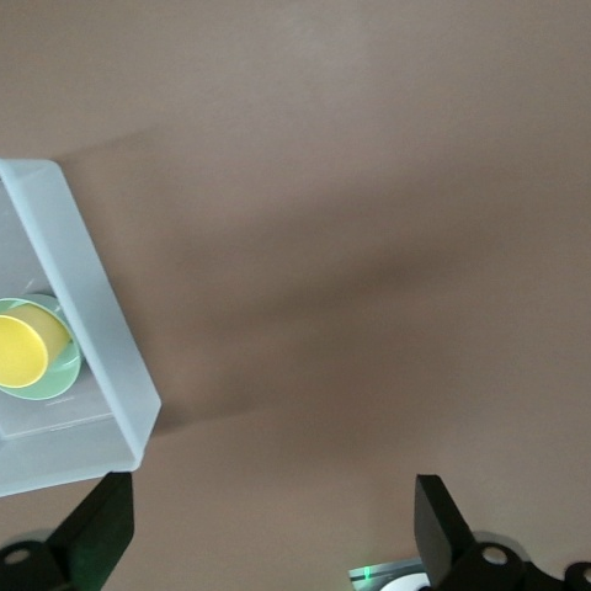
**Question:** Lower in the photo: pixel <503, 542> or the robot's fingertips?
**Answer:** Pixel <503, 542>.

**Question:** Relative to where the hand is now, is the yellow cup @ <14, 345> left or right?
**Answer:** Left.

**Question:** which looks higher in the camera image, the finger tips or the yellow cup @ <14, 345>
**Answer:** The yellow cup @ <14, 345>.

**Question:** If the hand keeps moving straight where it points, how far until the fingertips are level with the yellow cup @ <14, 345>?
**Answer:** About 29.2 cm.

